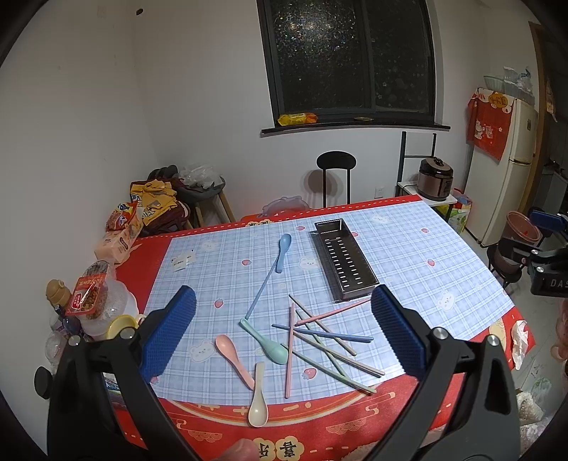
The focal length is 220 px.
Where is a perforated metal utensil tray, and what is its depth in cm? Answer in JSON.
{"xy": [355, 279], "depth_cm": 54.5}
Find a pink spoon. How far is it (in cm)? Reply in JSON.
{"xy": [223, 343], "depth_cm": 41.9}
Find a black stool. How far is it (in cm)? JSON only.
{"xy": [334, 159], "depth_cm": 128.6}
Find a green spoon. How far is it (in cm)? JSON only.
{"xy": [275, 351], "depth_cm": 39.8}
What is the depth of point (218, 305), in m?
0.528
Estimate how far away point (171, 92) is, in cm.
105.9
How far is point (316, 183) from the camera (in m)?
1.568
